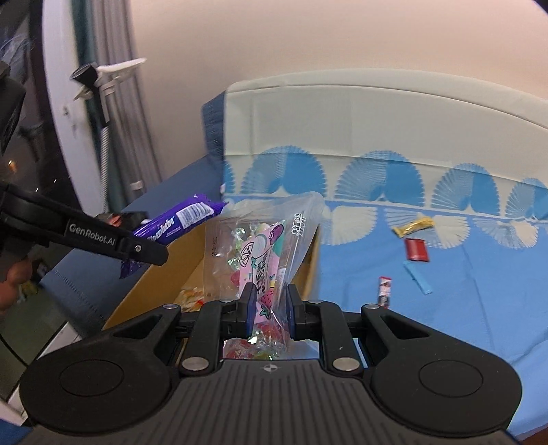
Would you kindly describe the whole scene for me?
A black gripper in the foreground is at a clear, crinkly bag in front of an open cardboard box, while a black robot arm on the left is at a shiny purple-blue packet. Behind them is a blue surface that looks like a bed, with a few small colourful items scattered on it. A pale padded panel with blue patterned arches stands along the back.
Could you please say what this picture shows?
It shows robot grippers handling small packets around a cardboard box beside what looks like a blue bed.
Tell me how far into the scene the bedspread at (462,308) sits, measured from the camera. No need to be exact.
39 centimeters
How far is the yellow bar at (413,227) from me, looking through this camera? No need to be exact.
62 centimeters
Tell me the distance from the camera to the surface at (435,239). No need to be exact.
58 centimeters
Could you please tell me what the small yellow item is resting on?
The small yellow item is resting on the large blue surface, which looks like a bed.
